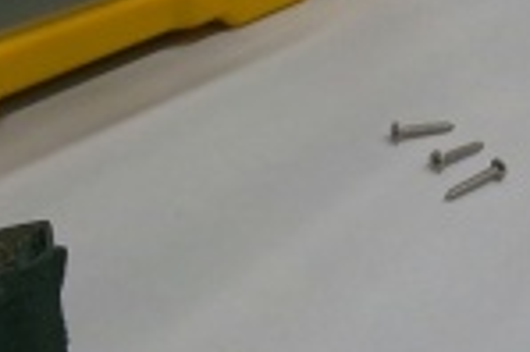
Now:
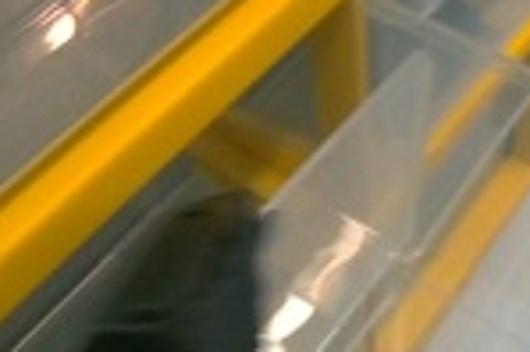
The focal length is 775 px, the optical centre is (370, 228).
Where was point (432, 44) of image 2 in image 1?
out of view
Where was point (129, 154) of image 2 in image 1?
out of view
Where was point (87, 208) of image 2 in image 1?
out of view
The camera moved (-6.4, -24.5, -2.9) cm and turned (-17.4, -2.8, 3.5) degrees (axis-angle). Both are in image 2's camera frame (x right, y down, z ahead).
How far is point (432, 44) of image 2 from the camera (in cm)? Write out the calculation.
Same point in image 1: out of view, so can't triangulate
Depth ≈ 15.9 cm
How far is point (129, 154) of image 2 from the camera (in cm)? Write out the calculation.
Same point in image 1: out of view, so can't triangulate
Depth ≈ 12.3 cm
